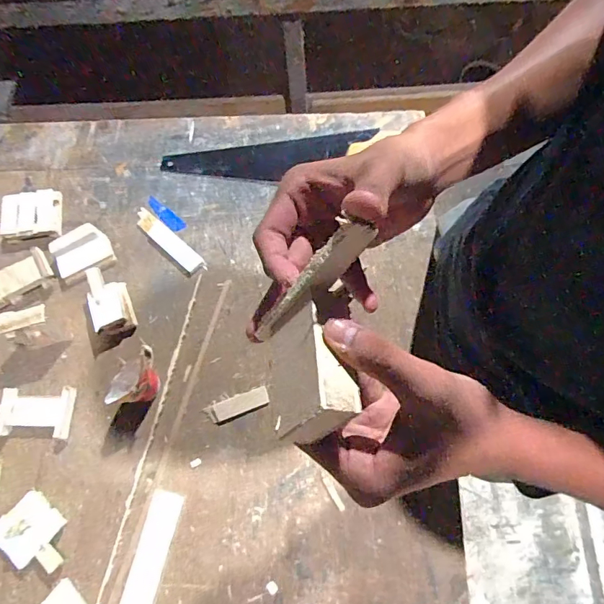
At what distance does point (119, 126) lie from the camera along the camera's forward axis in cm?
75.2

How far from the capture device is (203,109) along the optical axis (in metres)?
1.417

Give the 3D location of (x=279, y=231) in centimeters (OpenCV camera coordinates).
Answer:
(-1.4, -4.4, 28.4)

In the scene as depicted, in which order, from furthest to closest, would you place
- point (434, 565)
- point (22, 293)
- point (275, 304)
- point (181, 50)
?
point (181, 50)
point (22, 293)
point (434, 565)
point (275, 304)

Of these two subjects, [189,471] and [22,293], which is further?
[22,293]

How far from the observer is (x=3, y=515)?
57.8 centimetres

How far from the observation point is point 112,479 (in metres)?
0.598

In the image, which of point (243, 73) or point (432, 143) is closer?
point (432, 143)

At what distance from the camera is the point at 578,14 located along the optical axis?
34.1 cm

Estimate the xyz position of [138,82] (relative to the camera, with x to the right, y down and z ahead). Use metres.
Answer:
(-0.496, -0.664, 1.369)

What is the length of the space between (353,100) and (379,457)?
4.596 ft

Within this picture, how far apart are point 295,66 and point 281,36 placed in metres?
0.130

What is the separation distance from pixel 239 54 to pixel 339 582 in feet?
4.075

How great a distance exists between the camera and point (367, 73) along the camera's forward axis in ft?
4.616

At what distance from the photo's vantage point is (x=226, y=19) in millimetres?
1105

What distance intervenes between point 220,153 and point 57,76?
1.015 meters

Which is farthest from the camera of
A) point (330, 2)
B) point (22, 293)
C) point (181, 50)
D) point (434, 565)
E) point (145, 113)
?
point (145, 113)

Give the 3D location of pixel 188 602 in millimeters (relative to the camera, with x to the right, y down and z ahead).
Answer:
(-140, 371, 558)

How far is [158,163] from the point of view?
2.395 ft

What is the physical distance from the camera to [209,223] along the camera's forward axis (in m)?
0.697

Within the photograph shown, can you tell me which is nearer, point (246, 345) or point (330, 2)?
point (246, 345)

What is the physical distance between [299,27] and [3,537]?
47.76 inches

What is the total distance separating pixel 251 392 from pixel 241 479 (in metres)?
0.113
